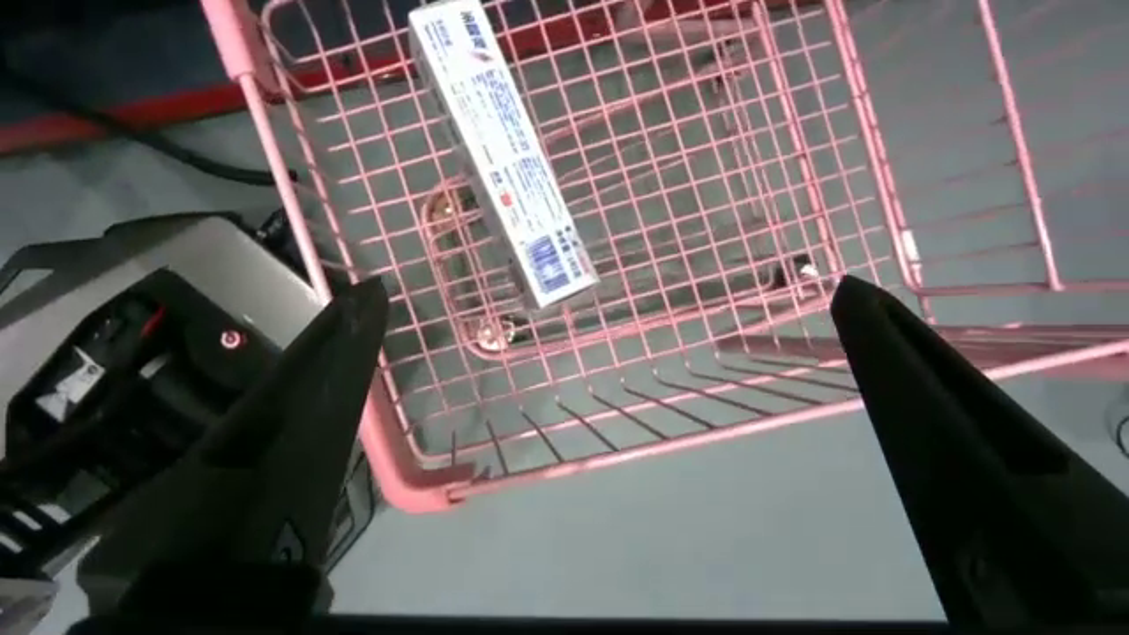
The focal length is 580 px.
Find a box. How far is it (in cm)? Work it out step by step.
Position in the image: (498, 150)
Opposite edges: (468, 163), (536, 134)
Size in the image = sqrt((536 - 468)^2 + (163 - 134)^2) = 74 px
Physical size: about 4.7 cm
Distance = focal length * physical size / size in the image = 580 * 4.7 / 74 = 36.8 cm
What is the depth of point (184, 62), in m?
0.879
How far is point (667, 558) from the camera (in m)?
1.057
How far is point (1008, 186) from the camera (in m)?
1.083
